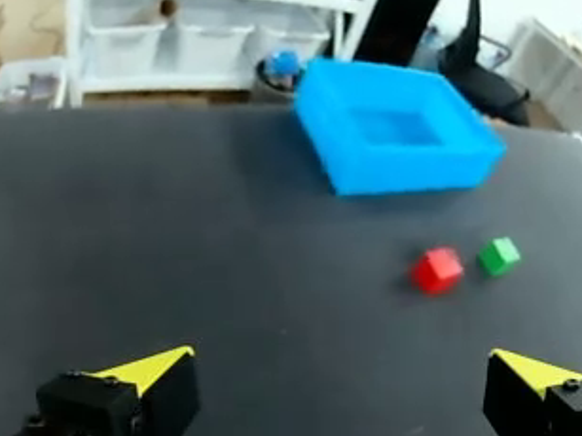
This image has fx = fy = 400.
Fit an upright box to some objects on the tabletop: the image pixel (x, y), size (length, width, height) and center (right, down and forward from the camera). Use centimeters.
red cube: [438, 270], [3.6, 3.2, 2.8], [13.8, 5.4, 36.1] cm

